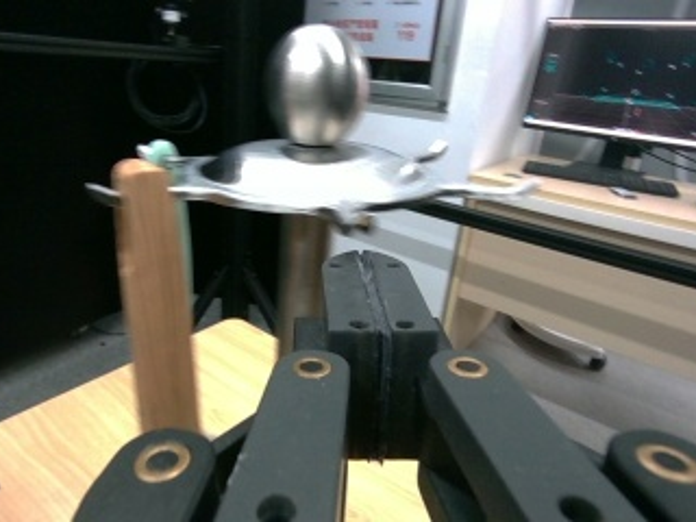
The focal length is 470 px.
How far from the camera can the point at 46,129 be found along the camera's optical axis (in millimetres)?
1278

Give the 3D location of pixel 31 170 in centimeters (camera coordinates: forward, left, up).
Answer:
(128.5, 89.9, 25.7)

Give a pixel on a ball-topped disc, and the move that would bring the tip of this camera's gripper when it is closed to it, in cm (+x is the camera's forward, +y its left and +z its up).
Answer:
(296, 181), offset (2.2, 1.7, 2.9)

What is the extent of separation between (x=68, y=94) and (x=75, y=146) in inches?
5.91

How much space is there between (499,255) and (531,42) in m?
0.71

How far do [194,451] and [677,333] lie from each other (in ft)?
4.98

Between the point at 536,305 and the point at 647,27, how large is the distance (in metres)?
0.89

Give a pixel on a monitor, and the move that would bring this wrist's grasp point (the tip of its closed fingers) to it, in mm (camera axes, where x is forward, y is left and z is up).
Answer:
[655,75], offset (1355, -922, 567)

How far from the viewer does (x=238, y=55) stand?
4.684 feet

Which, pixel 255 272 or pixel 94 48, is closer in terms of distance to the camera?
pixel 94 48

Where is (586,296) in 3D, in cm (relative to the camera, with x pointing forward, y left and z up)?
(139.1, -68.0, -10.3)

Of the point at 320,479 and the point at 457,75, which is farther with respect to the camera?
the point at 457,75

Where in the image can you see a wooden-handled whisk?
(155, 294)

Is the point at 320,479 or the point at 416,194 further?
the point at 416,194

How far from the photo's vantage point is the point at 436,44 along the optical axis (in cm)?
140.3

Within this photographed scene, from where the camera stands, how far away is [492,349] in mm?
1946

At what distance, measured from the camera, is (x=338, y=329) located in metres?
0.08

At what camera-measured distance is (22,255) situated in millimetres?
1345

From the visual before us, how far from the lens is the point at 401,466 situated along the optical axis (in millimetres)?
553

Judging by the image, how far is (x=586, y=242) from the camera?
104.9cm
